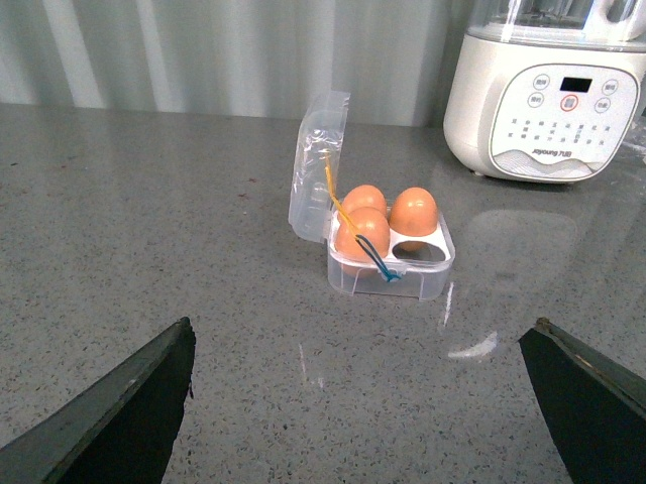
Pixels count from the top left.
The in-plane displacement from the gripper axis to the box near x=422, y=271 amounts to 6.7 cm right and 9.8 cm down.
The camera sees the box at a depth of 30.4 cm.
